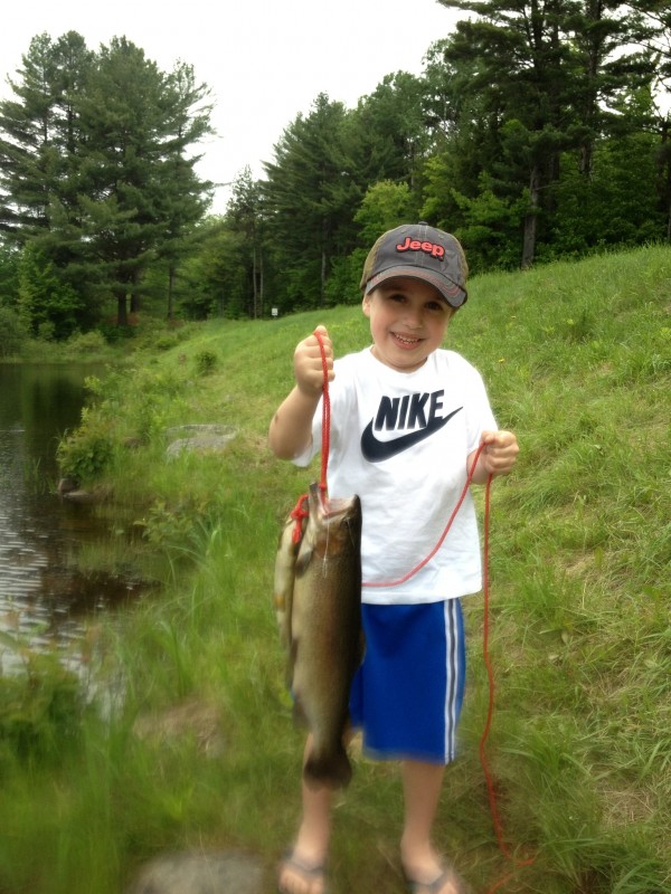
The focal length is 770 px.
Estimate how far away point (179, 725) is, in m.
3.100
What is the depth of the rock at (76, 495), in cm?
828.1
